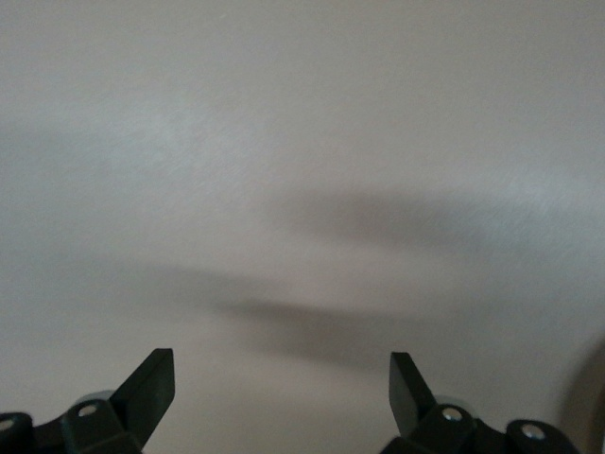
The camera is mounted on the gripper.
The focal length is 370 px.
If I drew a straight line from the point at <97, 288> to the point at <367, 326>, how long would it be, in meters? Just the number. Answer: 0.179
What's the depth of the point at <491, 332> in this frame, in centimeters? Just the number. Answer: 23.9
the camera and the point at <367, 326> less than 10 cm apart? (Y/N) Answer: N
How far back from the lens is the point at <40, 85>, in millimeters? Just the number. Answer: 224
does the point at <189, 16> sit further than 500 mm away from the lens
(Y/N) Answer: N
